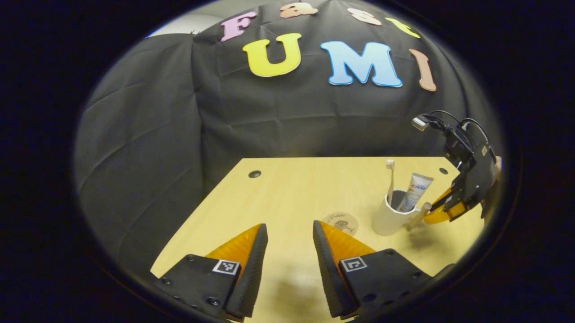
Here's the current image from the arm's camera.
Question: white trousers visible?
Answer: no

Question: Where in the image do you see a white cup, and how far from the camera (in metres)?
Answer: (390, 218), 0.22 m

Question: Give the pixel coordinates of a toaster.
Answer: I can't find the toaster in this picture.

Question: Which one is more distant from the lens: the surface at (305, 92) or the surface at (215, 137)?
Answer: the surface at (215, 137)

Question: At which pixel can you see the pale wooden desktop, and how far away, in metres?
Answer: (292, 193), 0.46 m

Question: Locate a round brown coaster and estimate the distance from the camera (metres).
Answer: (341, 223), 0.31 m

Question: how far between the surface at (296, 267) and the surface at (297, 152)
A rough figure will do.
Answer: 0.66 m

